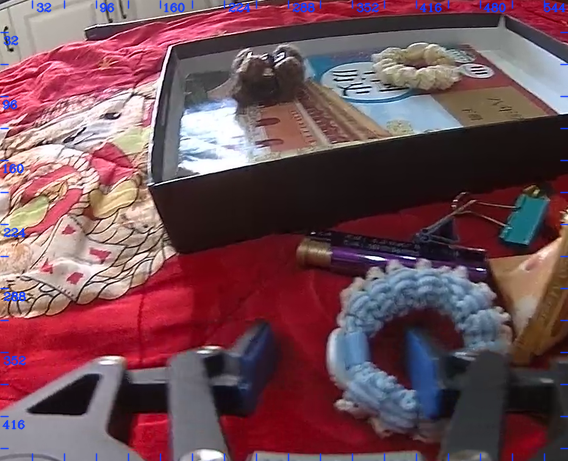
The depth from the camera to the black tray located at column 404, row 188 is twenty-one centimetres.
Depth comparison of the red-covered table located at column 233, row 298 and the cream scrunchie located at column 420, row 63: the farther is the cream scrunchie.
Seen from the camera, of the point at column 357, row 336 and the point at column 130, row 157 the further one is the point at column 130, row 157.
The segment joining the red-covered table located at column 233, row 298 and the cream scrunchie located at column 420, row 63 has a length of twenty-five centimetres.
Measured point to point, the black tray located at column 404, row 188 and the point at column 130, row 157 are eighteen centimetres apart.
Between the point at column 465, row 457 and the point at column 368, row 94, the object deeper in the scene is the point at column 368, row 94.
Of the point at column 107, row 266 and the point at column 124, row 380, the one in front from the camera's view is the point at column 124, row 380.
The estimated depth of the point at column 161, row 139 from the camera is twenty-four centimetres.
